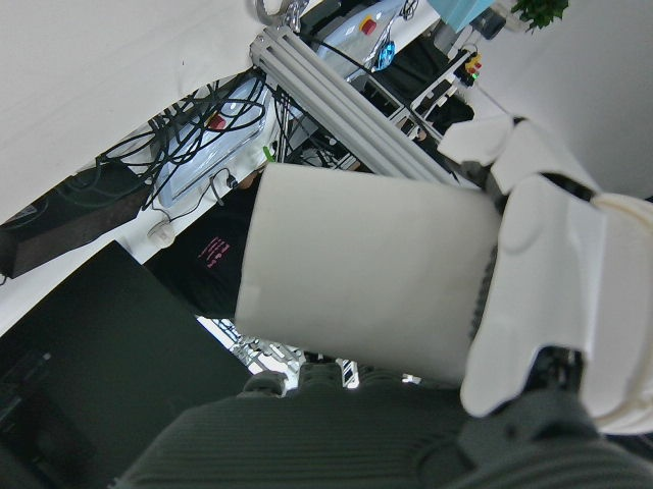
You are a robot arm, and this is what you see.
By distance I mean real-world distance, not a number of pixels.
Input: Calculate the distance from point (407, 187) to point (617, 419). Answer in a sentence.
Output: distance from point (407, 187) to point (617, 419) is roughly 7.9 cm
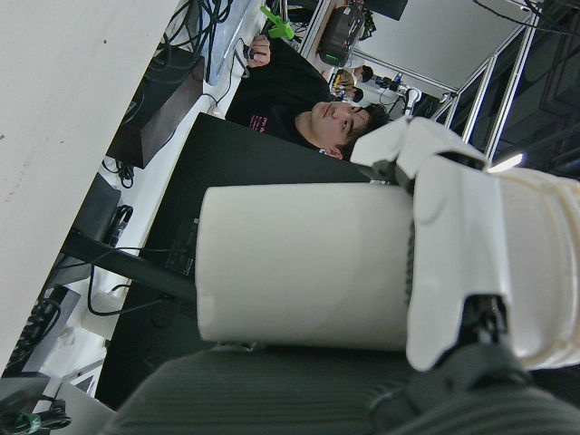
Input: Calculate the distance from point (207, 39) to point (40, 307). Answer in a sentence.
Output: distance from point (207, 39) to point (40, 307) is roughly 55.5 cm
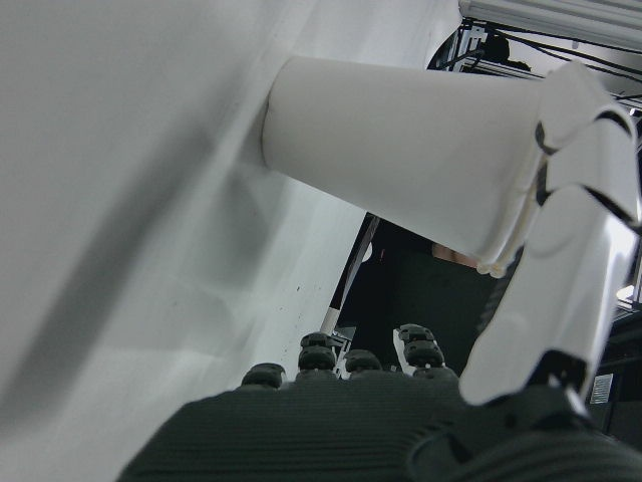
Input: Calculate the distance from point (50, 368) to point (92, 265). Answer in a sentence.
Output: distance from point (50, 368) to point (92, 265) is roughly 2.9 cm
